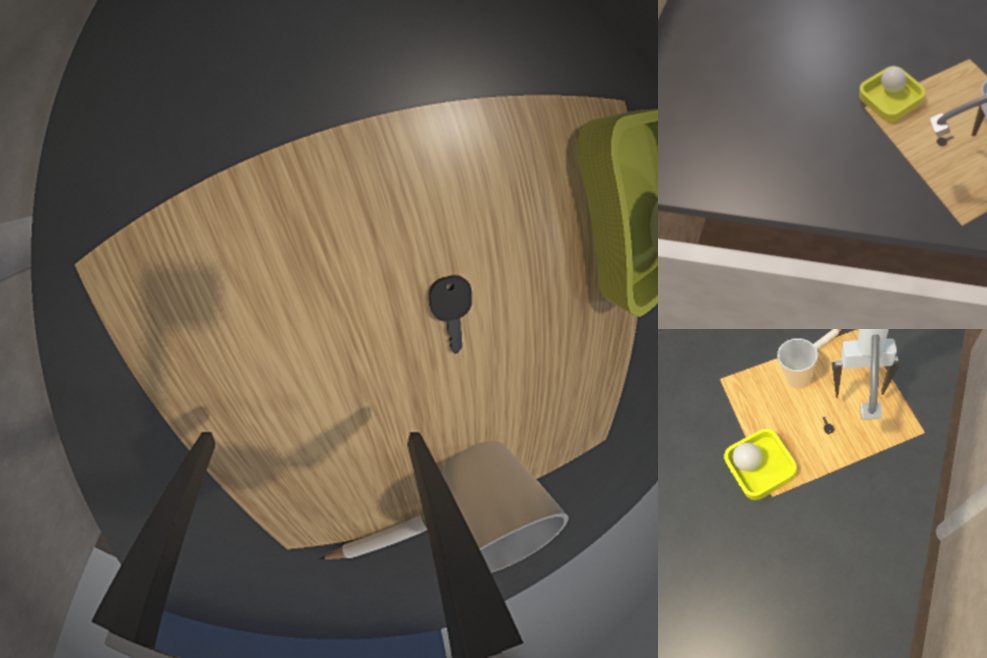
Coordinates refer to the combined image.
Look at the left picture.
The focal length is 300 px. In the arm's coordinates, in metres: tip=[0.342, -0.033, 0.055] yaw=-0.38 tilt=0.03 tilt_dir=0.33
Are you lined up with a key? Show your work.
Key: at (451, 305)
Spot straight below the gripper: (310, 396)
Gap right in the picture ≈ 0.071 m
Gap up in the picture ≈ 0.054 m
Picture right, in the arm's axes = (cos(yaw), sin(yaw)) = (cos(-0.38), sin(-0.38)) = (0.929, -0.371)
Picture up, in the arm's axes = (-sin(yaw), cos(yaw)) = (0.371, 0.929)
Move = gap right × picture right + gap up × picture up = 0.071 × (0.929, -0.371) + 0.054 × (0.371, 0.929) = (0.086, 0.024) m
New position = tip + move = (0.342, -0.033) + (0.086, 0.024) = (0.428, -0.009) m
Distance to move = √(0.086² + 0.024²) = 0.089 m
Lined up (within 0.02 m)? 0.089 ≥ 0.02, so no
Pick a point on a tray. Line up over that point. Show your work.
Tray: at (612, 201)
Spot straight below the gripper: (310, 396)
Gap right in the picture ≈ 0.159 m
Gap up in the picture ≈ 0.120 m
Picture right, in the arm's axes = (cos(yaw), sin(yaw)) = (cos(-0.38), sin(-0.38)) = (0.929, -0.371)
Picture up, in the arm's axes = (-sin(yaw), cos(yaw)) = (0.371, 0.929)
Move = gap right × picture right + gap up × picture up = 0.159 × (0.929, -0.371) + 0.120 × (0.371, 0.929) = (0.192, 0.052) m
New position = tip + move = (0.342, -0.033) + (0.192, 0.052) = (0.534, 0.019) m
Distance to move = √(0.192² + 0.052²) = 0.199 m
Lined up to begin with (within 0.02 m)? 0.199 ≥ 0.02, so no
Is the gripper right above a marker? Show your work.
Marker: at (380, 539)
Spot straight below the gripper: (310, 396)
Gap right in the picture ≈ 0.053 m
Gap up in the picture ≈ -0.164 m
Picture right, in the arm's axes = (cos(yaw), sin(yaw)) = (cos(-0.38), sin(-0.38)) = (0.929, -0.371)
Picture up, in the arm's axes = (-sin(yaw), cos(yaw)) = (0.371, 0.929)
Move = gap right × picture right + gap up × picture up = 0.053 × (0.929, -0.371) + (-0.164) × (0.371, 0.929) = (-0.012, -0.172) m
New position = tip + move = (0.342, -0.033) + (-0.012, -0.172) = (0.330, -0.205) m
Distance to move = √((-0.012)² + (-0.172)²) = 0.172 m
Lined up (within 0.02 m)? 0.172 ≥ 0.02, so no
